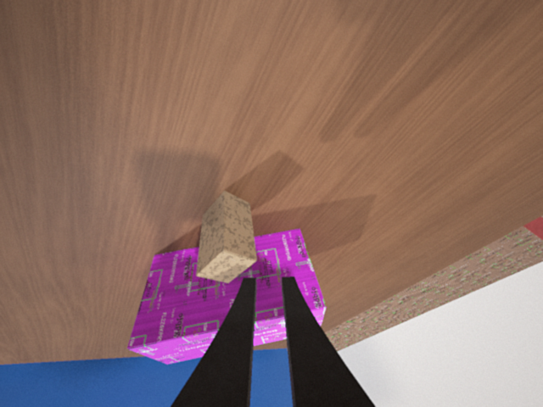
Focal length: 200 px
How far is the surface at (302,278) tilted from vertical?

0 degrees.

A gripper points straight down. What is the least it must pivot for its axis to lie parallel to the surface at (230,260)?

90 degrees.

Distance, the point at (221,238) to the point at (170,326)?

9 cm.

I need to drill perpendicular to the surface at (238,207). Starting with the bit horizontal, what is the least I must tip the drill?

0 degrees.

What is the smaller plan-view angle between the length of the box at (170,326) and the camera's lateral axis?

5 degrees.

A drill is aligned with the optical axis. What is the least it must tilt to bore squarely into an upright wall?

46 degrees.

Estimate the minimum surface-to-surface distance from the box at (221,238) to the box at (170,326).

2 cm.

